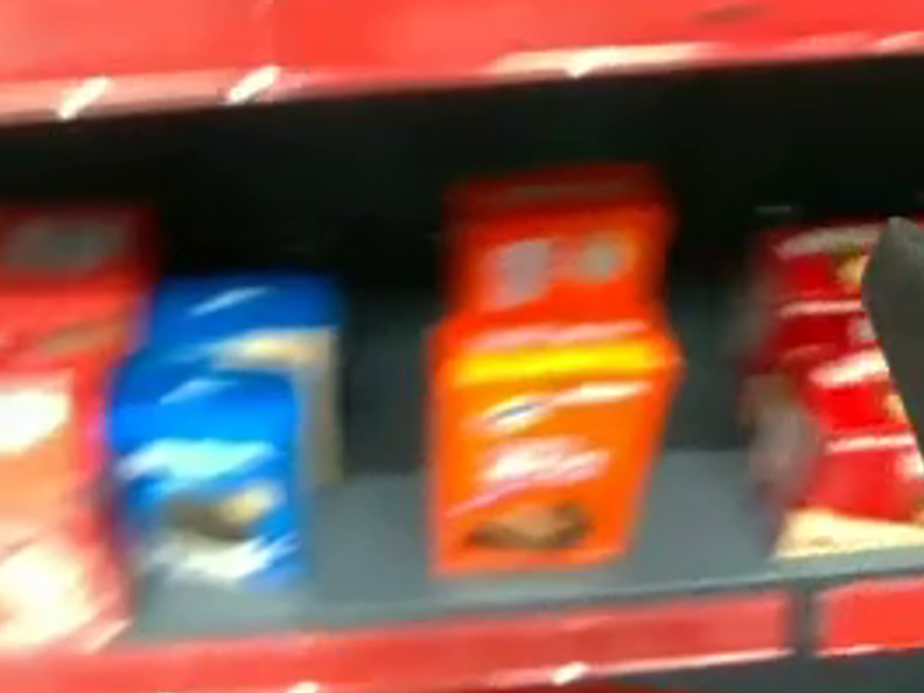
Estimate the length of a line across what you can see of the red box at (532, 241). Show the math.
Physical size ≈ 11.4 cm
Edge pixels: (453, 241), (666, 241)
Size in the image = 666 − 453 = 213 px
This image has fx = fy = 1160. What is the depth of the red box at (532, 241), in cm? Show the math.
Distance = focal length × physical size / size in the image = 1160 × 11.4 / 213 = 62.1 cm
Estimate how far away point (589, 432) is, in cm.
55.6
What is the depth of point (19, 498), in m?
0.519
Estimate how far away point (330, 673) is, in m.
0.640
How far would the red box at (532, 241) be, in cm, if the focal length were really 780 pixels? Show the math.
Distance = focal length × physical size / size in the image = 780 × 11.4 / 213 = 41.7 cm
